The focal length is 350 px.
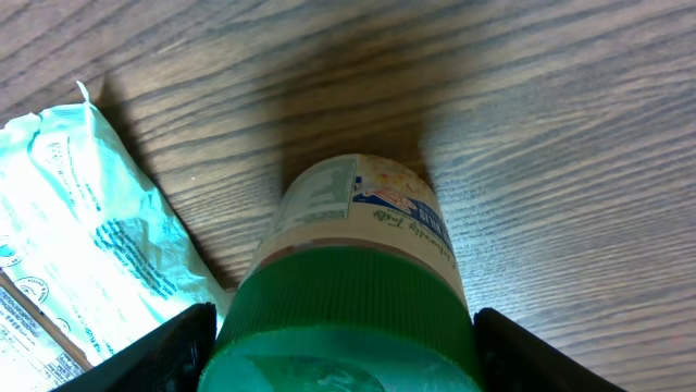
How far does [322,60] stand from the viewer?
0.399 feet

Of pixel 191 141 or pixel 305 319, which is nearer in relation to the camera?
pixel 305 319

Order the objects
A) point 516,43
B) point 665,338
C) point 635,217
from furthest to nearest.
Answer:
1. point 665,338
2. point 635,217
3. point 516,43

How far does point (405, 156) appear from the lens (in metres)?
0.135

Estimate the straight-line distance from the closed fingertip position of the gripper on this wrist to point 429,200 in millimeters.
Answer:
53

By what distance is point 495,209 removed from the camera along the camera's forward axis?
0.143 meters

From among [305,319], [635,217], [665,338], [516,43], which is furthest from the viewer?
[665,338]

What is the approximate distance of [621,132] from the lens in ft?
0.406

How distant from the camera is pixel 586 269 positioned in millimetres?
153

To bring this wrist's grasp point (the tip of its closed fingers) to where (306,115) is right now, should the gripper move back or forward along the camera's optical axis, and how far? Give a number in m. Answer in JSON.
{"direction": "forward", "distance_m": 0.037}

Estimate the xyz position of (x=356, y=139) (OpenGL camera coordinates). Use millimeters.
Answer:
(4, 21, -134)

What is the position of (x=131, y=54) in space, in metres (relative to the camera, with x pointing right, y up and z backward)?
(-0.077, 0.050, -0.126)

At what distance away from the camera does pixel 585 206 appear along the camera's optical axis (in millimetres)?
138

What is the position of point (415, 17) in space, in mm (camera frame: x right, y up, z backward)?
(23, 57, -113)

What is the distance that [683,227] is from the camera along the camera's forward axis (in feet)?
0.456

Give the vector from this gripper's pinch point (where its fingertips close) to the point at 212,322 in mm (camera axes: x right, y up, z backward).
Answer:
(-37, -1, -2)

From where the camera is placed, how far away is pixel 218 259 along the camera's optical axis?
6.64 inches

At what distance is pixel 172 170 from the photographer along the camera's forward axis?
0.485 ft

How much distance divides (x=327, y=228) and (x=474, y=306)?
11.3cm

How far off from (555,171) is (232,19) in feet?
0.422

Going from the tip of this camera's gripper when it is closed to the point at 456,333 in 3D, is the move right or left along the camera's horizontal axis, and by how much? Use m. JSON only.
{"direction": "right", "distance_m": 0.024}

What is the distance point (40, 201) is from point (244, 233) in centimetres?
7.6

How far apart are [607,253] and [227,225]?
164 millimetres

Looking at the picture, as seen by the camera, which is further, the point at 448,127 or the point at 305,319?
the point at 448,127

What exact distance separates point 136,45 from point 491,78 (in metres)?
0.125

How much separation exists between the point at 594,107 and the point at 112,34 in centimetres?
17.0

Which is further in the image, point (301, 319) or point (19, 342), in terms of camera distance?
point (19, 342)
